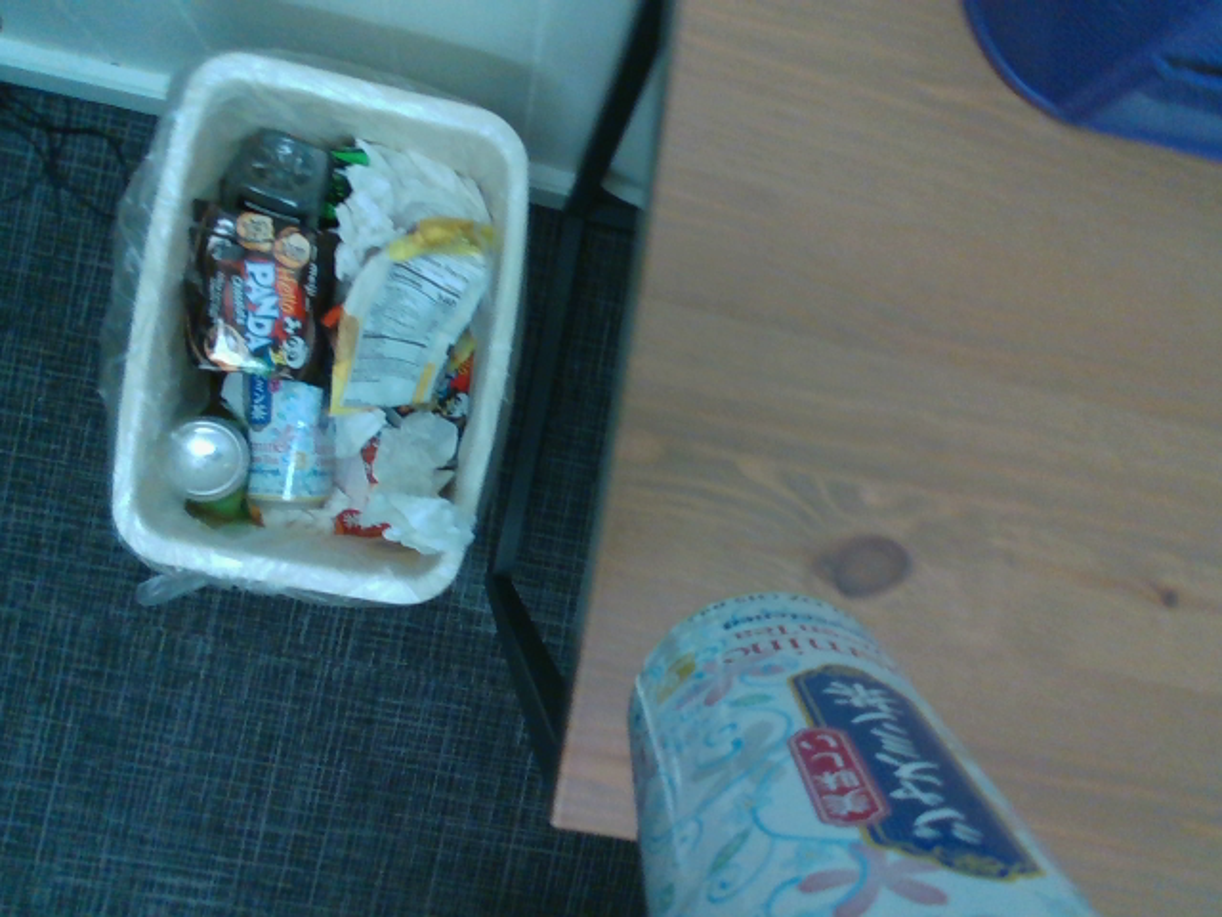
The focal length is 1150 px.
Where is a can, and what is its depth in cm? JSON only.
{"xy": [287, 419], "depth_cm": 76.9}
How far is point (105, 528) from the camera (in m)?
1.053
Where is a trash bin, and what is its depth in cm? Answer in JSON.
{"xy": [239, 94], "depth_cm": 70.4}
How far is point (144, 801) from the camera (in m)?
1.064
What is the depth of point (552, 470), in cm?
110.3
